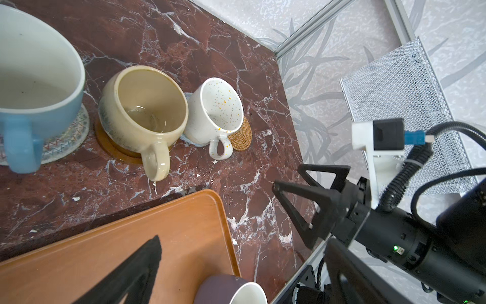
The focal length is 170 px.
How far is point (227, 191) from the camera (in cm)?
37.3
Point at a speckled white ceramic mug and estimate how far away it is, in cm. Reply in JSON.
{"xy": [216, 115], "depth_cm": 36.1}
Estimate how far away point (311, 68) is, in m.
0.687
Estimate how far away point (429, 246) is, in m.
0.165
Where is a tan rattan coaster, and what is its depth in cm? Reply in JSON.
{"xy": [240, 138], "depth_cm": 43.6}
